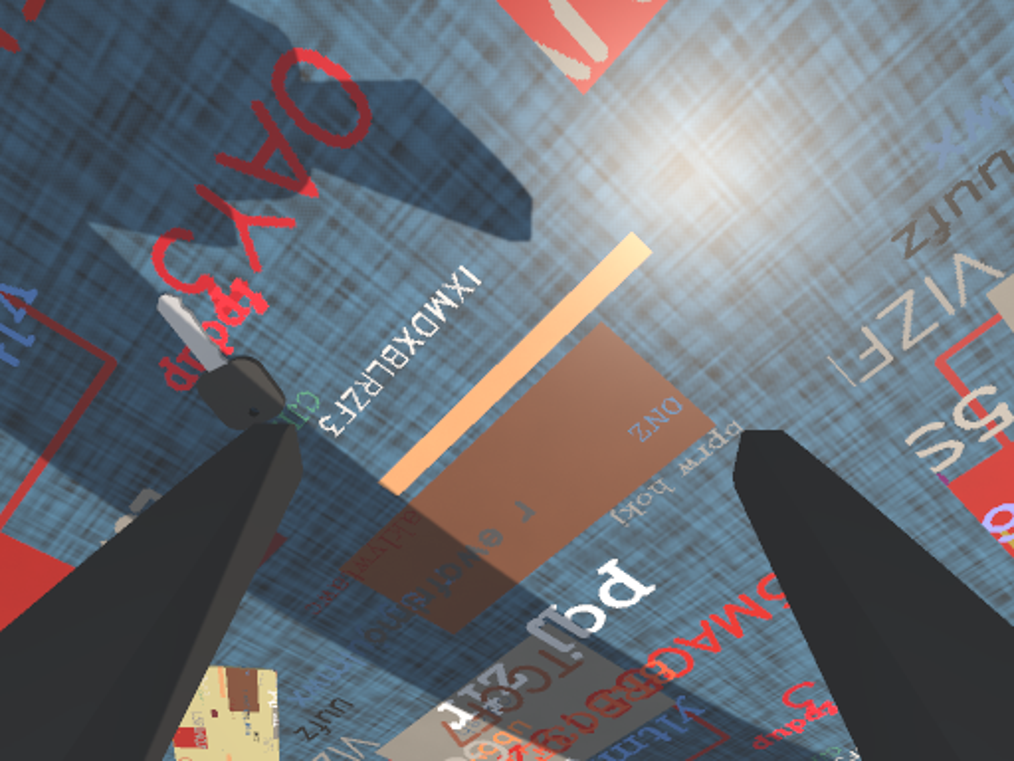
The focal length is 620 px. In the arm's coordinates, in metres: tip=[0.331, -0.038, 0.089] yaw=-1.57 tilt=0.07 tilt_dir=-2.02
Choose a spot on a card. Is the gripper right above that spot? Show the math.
Card: pixel (230, 718)
Spot straight below the gripper: (499, 274)
Error right in the image ≈ -0.138 m
Error up in the image ≈ -0.237 m
Image right, in the arm's axes = (cos(yaw), sin(yaw)) = (cos(-1.57), sin(-1.57)) = (0.001, -1.000)
Image up, in the arm's axes = (-sin(yaw), cos(yaw)) = (1.000, 0.001)
Move = error right · image right + error up · image up = -0.138 · (0.001, -1.000) + (-0.237) · (1.000, 0.001) = (-0.237, 0.138) m
Goal = tip + move = (0.331, -0.038) + (-0.237, 0.138) = (0.094, 0.100) m
Distance to move = √((-0.237)² + 0.138²) = 0.274 m
Lined up (within 0.02 m)? 0.274 ≥ 0.02, so no
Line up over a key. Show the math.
Key: pixel (222, 375)
Spot straight below the gripper: (499, 274)
Error right in the image ≈ -0.098 m
Error up in the image ≈ -0.036 m
Image right, in the arm's axes = (cos(yaw), sin(yaw)) = (cos(-1.57), sin(-1.57)) = (0.001, -1.000)
Image up, in the arm's axes = (-sin(yaw), cos(yaw)) = (1.000, 0.001)
Move = error right · image right + error up · image up = -0.098 · (0.001, -1.000) + (-0.036) · (1.000, 0.001) = (-0.036, 0.098) m
Goal = tip + move = (0.331, -0.038) + (-0.036, 0.098) = (0.295, 0.060) m
Distance to move = √((-0.036)² + 0.098²) = 0.104 m
Already lined up (within 0.02 m)? 0.104 ≥ 0.02, so no
